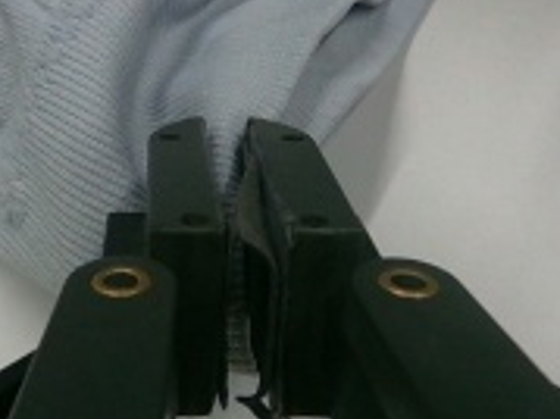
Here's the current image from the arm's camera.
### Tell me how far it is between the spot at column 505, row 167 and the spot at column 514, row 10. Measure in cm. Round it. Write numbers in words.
Four centimetres

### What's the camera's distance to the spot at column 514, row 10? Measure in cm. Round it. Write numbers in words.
Seventeen centimetres

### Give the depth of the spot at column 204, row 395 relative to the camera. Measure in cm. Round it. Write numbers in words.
Nine centimetres

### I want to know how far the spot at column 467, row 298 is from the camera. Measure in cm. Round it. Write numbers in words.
Eight centimetres

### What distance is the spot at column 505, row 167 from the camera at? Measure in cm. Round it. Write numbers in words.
Fifteen centimetres

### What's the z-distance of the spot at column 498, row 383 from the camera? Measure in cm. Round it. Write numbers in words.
Six centimetres

